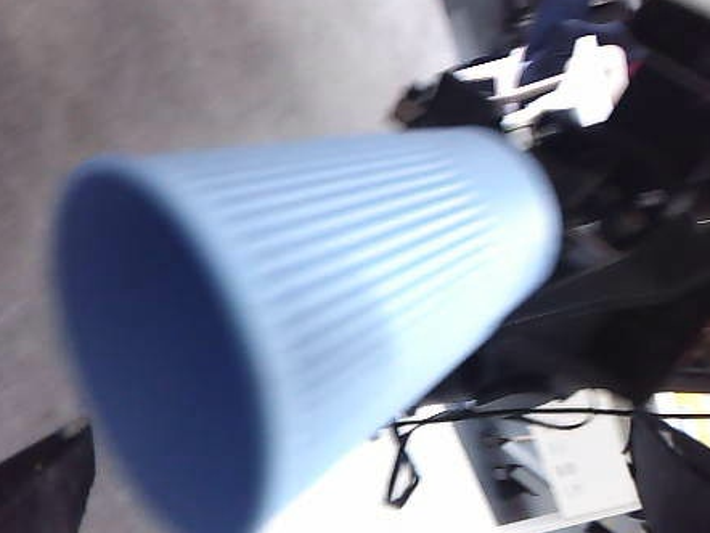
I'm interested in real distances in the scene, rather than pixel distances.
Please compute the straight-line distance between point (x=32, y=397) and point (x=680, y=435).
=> 9.8 inches
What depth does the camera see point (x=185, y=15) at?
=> 16.4 inches
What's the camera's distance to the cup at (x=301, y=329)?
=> 4.0 inches
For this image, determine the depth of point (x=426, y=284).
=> 5.0 inches
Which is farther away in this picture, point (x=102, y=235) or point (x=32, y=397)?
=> Point (x=32, y=397)
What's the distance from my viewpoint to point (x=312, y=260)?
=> 4.1 inches
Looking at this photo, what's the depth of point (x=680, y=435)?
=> 4.3 inches
